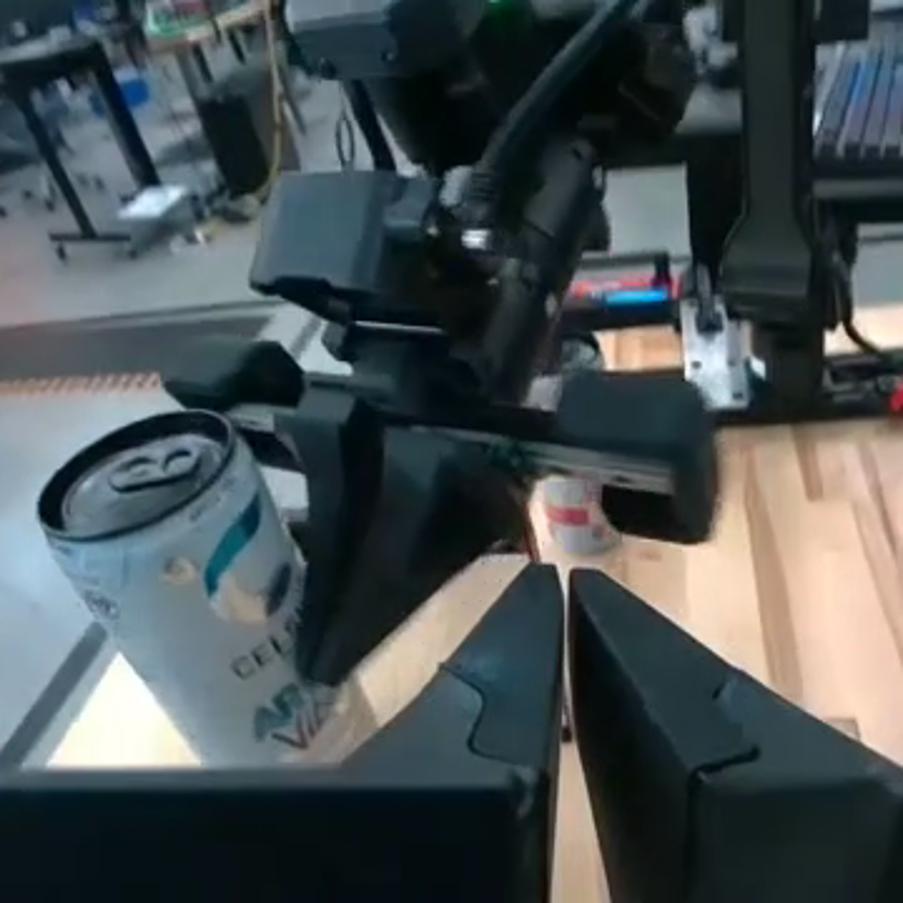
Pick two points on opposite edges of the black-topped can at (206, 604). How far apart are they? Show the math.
Real size ≈ 5.4 cm
Endpoints: (118, 647), (303, 557)
Size in the image = √((303 − 118)² + (647 − 557)²) = 206 px
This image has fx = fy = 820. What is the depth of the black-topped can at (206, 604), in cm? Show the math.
Distance = focal length × real size / size in the image = 820 × 5.4 / 206 = 21.5 cm
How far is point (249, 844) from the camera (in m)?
0.035
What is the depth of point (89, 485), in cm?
21.1
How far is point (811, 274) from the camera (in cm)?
56.6
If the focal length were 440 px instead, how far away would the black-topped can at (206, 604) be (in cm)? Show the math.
Distance = focal length × real size / size in the image = 440 × 5.4 / 206 = 11.5 cm
